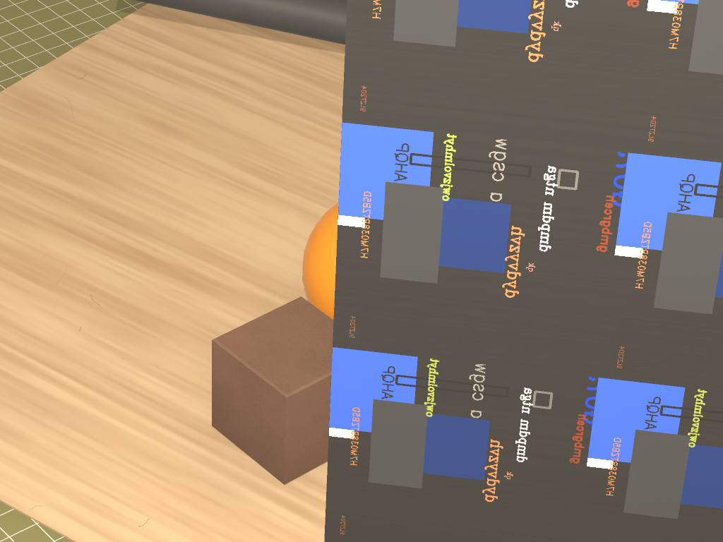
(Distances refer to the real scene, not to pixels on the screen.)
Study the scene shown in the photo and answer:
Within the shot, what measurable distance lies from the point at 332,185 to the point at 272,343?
6.99 inches

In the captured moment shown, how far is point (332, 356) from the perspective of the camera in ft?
2.25

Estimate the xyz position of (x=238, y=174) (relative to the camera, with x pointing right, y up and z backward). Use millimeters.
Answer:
(-55, 43, -1008)

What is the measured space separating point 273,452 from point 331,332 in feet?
0.17

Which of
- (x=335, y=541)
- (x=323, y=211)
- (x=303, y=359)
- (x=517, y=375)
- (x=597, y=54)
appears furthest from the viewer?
(x=323, y=211)

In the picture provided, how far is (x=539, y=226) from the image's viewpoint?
648mm

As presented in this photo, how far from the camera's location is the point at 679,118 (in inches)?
24.44

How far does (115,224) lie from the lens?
973 mm

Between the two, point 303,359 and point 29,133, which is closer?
point 303,359

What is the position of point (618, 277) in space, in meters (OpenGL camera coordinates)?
(0.075, -0.002, -0.655)

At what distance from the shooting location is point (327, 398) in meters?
0.83

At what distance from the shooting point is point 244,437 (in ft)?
2.79

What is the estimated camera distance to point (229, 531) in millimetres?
820

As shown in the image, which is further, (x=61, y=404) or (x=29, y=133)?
(x=29, y=133)

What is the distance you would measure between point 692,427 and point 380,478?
100 mm

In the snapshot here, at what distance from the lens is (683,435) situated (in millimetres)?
686

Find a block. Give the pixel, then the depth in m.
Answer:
(276, 388), 0.819 m

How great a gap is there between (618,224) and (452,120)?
57mm
